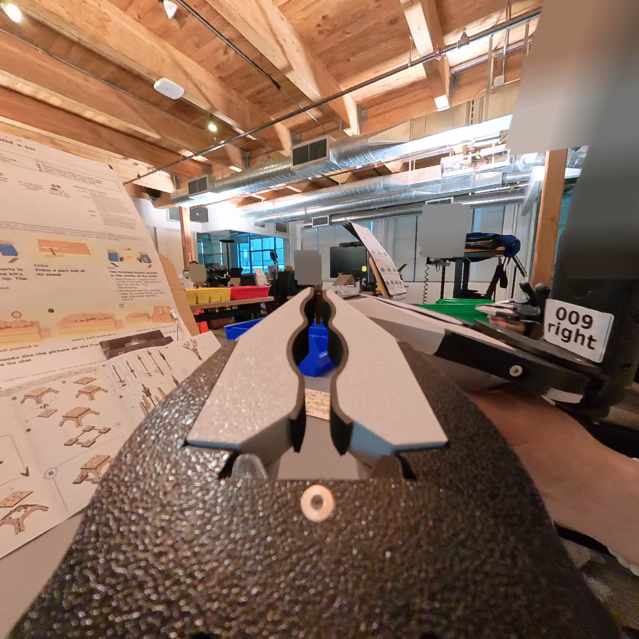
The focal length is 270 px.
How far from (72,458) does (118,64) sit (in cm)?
485.0

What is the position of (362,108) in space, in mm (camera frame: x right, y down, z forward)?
(664, -3219, 4099)

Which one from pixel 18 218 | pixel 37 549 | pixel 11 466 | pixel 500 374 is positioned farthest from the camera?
pixel 18 218

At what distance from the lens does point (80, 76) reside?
3309 mm

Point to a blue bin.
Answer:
(316, 349)

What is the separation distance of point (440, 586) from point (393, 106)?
5137 mm

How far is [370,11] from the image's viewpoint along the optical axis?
2.589 m

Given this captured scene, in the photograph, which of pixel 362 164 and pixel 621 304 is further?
pixel 362 164

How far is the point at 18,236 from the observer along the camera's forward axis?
1.255 feet

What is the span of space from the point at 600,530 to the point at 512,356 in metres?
0.114

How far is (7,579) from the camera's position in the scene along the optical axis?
211 millimetres

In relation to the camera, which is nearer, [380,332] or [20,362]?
[380,332]

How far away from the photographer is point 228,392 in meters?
0.077

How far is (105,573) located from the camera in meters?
0.042

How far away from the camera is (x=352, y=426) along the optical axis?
0.069m

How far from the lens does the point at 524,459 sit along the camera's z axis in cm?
15.1

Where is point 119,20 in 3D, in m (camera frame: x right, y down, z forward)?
(-1.901, -2.840, 2.546)

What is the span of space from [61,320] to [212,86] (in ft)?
14.225
